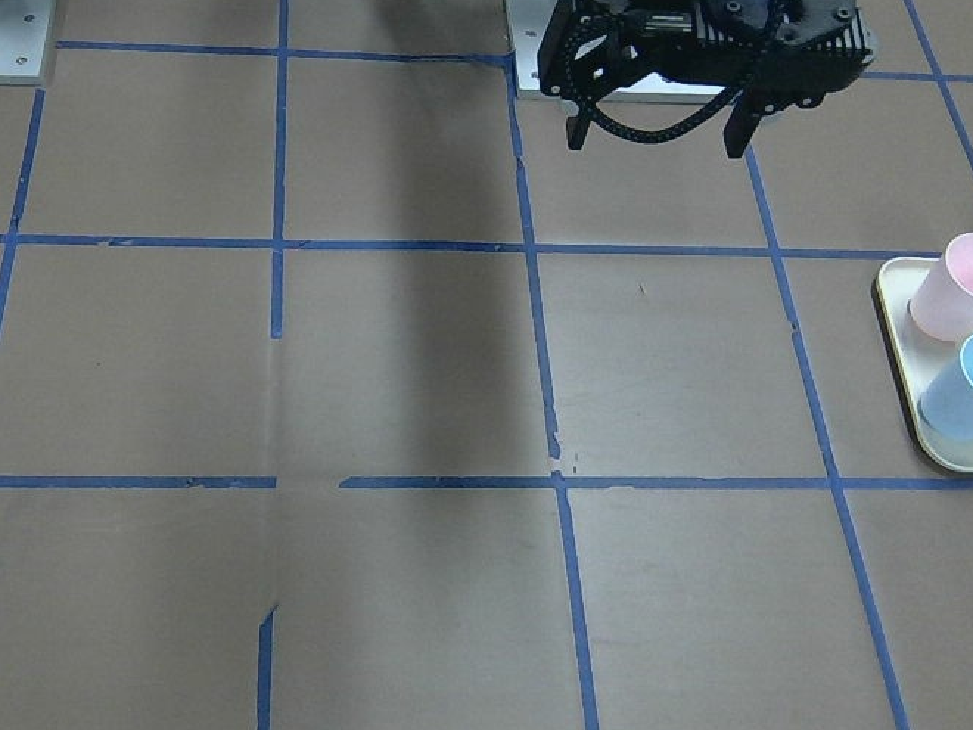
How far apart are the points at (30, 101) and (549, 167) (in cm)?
52.9
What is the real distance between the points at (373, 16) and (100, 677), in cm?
72.8
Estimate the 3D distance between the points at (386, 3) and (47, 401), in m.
0.575
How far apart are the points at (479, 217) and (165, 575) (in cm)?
44.6
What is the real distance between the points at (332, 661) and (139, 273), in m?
0.391
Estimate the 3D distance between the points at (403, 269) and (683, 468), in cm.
30.5
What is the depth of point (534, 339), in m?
0.934
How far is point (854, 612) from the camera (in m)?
0.823
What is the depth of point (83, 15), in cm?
110.3
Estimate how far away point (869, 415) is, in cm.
90.8
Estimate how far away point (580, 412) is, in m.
0.897
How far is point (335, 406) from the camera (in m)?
0.891
